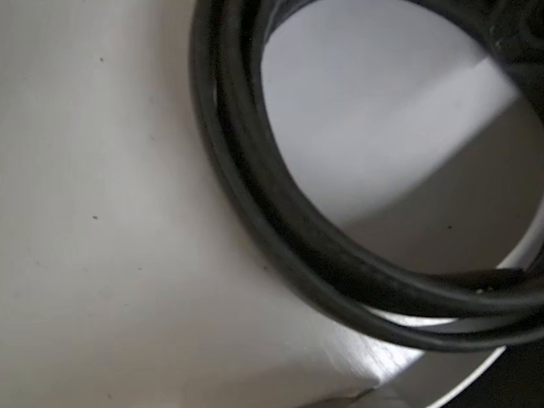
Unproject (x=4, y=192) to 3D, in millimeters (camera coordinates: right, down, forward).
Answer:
(-70, -2, 121)

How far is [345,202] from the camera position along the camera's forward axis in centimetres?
13.2

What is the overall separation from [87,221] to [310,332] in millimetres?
70

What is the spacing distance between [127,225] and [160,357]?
0.036m

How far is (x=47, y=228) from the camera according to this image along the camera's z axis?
0.122 m

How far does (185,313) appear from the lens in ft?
0.409

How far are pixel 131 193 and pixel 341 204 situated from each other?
60mm

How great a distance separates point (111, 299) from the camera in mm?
123

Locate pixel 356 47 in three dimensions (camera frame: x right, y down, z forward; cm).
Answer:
(2.5, -4.2, 13.5)

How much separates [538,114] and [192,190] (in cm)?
11.1

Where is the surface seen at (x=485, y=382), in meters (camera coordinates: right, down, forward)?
(0.067, 0.053, 0.127)

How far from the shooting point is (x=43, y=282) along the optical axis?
0.121 metres

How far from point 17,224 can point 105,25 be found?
0.055m

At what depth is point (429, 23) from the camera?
0.138 m

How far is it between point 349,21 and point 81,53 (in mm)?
75

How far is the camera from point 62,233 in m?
0.122

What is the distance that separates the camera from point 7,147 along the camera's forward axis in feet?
0.400

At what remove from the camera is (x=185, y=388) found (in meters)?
0.123
